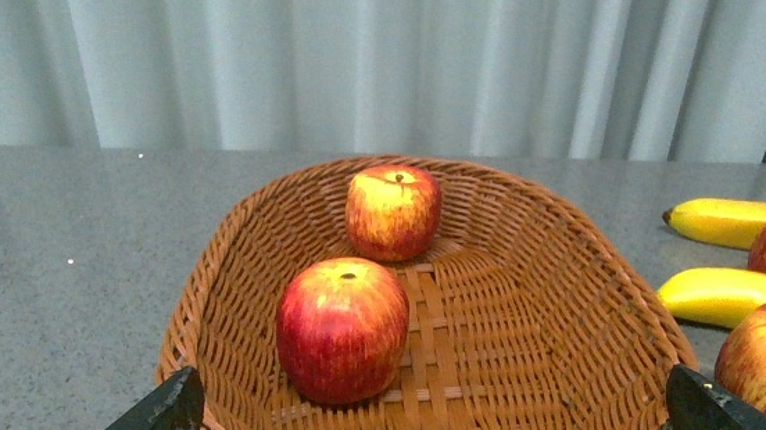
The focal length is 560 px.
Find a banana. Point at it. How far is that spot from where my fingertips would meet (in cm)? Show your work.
Where the fingertips would meet: at (424, 375), depth ~ 10.2 cm
Banana: at (723, 222), depth ~ 46.5 cm
Ahead = object depth - fingertip depth = 46.5 - 10.2 = 36.3 cm
Right of the fingertips ~ 28.6 cm
Down from the fingertips ~ -5.2 cm
Straight-line distance = sqrt(ahead**2 + right**2 + down**2) = sqrt(36.3**2 + 28.6**2 + (-5.2)**2) = 46.5 cm
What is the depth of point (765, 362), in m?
0.260
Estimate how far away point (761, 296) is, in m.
0.353
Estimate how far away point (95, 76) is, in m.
0.627
